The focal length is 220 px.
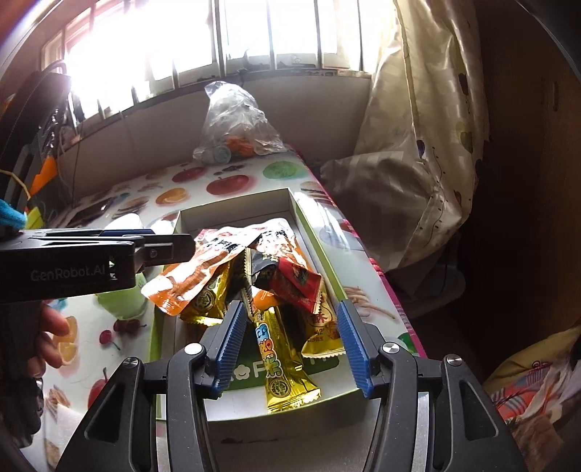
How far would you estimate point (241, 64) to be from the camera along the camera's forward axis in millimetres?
485

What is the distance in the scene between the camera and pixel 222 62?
1.440 feet

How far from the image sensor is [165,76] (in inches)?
17.62

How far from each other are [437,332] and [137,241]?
32.74 inches

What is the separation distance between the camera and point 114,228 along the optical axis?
208mm

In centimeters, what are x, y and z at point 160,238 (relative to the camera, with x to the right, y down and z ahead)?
(-7.7, -0.5, 11.9)

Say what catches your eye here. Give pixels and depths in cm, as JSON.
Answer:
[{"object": "gold sachets", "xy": [280, 359], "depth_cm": 13.1}]

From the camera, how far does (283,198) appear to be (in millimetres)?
287

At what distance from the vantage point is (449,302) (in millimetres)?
543

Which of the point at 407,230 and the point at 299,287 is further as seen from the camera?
the point at 407,230

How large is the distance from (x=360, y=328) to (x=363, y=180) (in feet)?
1.69

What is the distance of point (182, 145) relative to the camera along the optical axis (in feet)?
1.80

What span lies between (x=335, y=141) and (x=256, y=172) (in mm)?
343

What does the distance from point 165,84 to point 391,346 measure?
29.69 inches

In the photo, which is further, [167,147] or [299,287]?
[167,147]

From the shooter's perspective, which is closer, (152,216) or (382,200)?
(152,216)

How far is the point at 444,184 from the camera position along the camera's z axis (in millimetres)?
405

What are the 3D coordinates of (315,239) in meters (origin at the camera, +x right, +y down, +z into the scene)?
(0.024, -0.007, 0.202)
